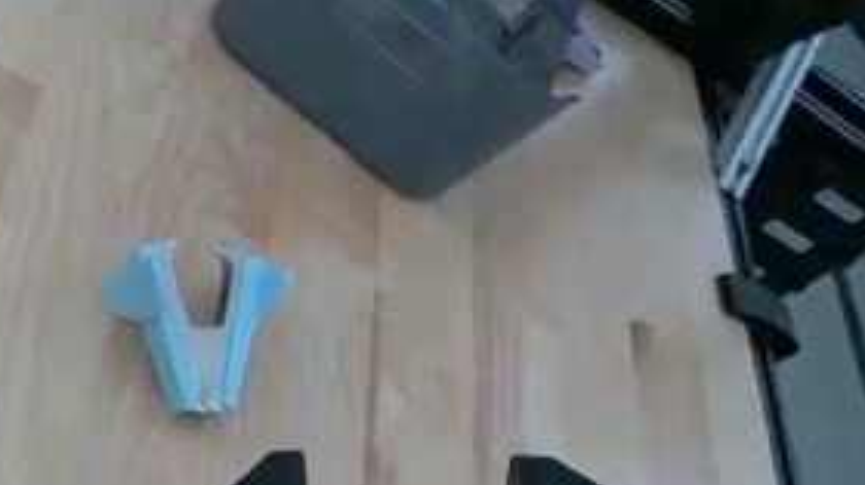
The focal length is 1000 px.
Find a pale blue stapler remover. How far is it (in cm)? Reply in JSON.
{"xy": [199, 356], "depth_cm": 30.4}
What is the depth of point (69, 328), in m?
0.30
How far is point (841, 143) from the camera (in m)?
0.69
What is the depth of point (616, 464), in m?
0.41
